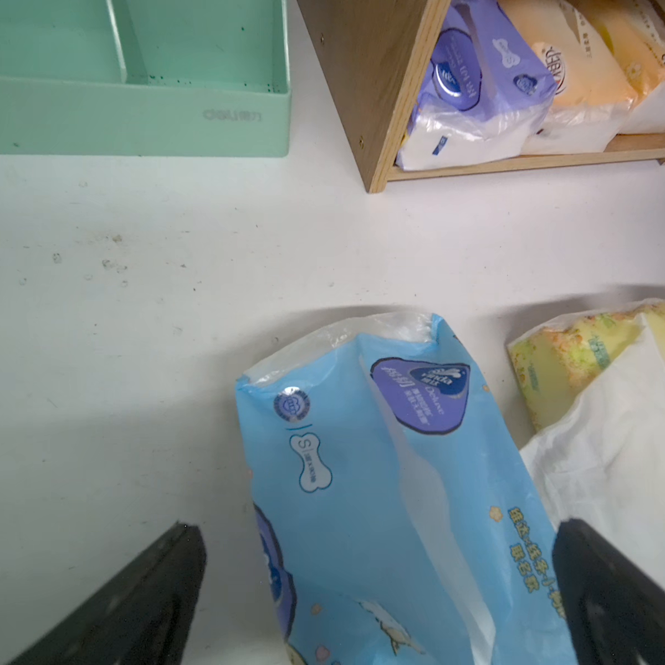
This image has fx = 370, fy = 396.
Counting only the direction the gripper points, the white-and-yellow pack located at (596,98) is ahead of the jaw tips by 23.4 cm.
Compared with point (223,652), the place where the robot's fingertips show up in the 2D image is higher.
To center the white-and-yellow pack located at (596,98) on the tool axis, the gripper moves 14.8 cm to the right and 10.5 cm up.
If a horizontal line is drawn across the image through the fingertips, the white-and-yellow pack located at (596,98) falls above it.
